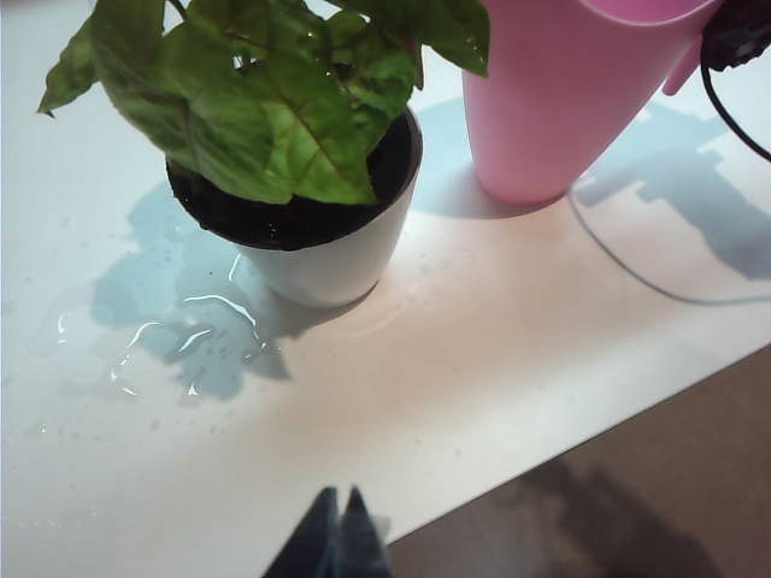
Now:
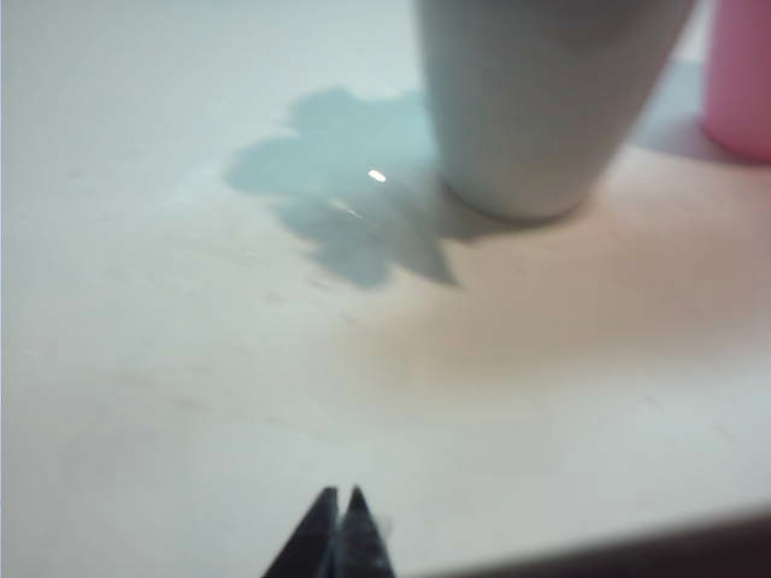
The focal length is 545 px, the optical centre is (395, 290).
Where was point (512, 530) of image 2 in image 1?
hidden
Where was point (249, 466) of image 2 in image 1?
[172, 562]
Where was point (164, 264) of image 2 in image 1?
[64, 414]
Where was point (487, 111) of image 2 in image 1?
[281, 277]
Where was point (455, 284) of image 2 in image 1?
[291, 378]
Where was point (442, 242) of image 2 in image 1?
[277, 342]
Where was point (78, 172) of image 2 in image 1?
out of view
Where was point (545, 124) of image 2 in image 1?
[323, 279]
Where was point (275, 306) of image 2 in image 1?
[160, 433]
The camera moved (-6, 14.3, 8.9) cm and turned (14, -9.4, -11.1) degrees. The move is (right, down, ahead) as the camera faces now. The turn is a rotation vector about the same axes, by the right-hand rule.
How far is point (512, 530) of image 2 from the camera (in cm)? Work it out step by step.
Match in image 1: hidden, so can't triangulate
Depth by eye ~ 18.7 cm
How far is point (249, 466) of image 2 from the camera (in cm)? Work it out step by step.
Match in image 1: (172, 562)
Lens distortion: small
Corrected for the turn = (172, 562) rotated by (-14, 9.4, 11.1) degrees = (180, 681)
Parallax in y = 681 - 466 = 215 px
Pixels from centre = 681 - 290 = 391 px
Depth = (focal length * move down - pixels from centre * move ahead) / parallax = (545 * 14.3 - 391 * 8.9) / 215 = (7793.5 - 3479.9) / 215 = 4313.6 / 215 = 20.1 cm
